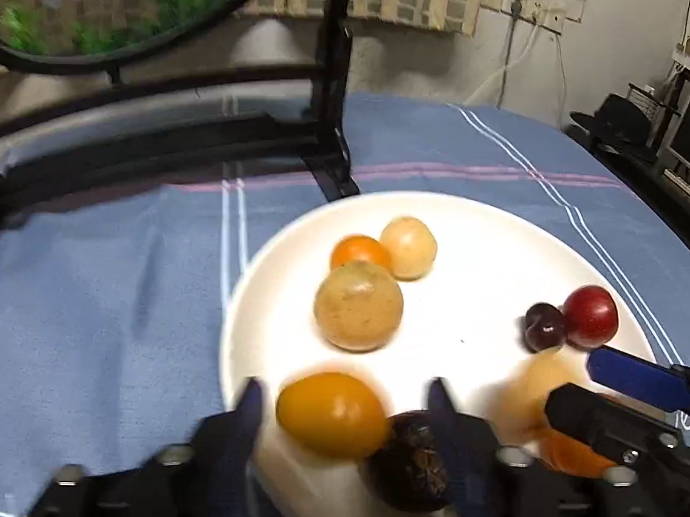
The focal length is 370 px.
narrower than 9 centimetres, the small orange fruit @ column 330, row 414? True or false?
true

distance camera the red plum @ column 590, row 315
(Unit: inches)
~7.5 inches

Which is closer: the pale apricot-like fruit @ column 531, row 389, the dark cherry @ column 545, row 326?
the pale apricot-like fruit

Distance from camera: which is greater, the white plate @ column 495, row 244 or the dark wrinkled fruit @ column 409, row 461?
the white plate

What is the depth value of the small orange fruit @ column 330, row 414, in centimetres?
~12.8 centimetres

